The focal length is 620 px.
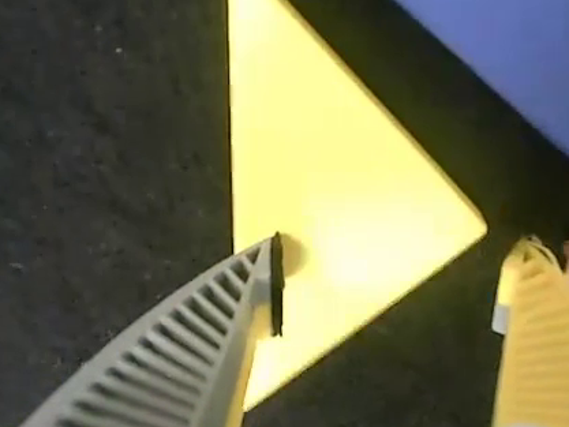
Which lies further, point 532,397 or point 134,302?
point 134,302

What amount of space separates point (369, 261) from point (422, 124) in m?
0.029

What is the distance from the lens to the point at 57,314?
134 millimetres

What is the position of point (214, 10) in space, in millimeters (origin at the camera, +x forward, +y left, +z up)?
(103, 12, 34)

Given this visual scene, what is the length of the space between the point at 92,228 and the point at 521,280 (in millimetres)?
81

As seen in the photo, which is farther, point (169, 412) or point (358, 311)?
point (358, 311)

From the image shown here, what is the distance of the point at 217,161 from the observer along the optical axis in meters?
0.117

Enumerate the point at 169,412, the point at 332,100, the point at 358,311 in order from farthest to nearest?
the point at 358,311 > the point at 332,100 > the point at 169,412

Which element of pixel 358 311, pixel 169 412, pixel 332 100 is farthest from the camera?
pixel 358 311

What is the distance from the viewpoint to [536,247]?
0.118 meters

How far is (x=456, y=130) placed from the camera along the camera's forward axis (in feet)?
0.372

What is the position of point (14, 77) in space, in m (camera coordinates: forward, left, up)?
(0.109, 0.047, 0.024)

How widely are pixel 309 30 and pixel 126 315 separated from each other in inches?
2.81

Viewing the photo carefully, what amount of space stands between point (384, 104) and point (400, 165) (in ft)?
0.038

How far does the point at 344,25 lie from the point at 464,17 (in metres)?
0.020

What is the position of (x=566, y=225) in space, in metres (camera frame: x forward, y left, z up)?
(0.124, -0.057, -0.002)

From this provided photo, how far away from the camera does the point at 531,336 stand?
0.319 ft

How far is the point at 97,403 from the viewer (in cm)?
8.7

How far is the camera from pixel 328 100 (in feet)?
0.350

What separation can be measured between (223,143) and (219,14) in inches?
0.94

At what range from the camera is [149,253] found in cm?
12.7

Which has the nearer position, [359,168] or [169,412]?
[169,412]

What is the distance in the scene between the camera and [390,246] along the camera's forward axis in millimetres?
120
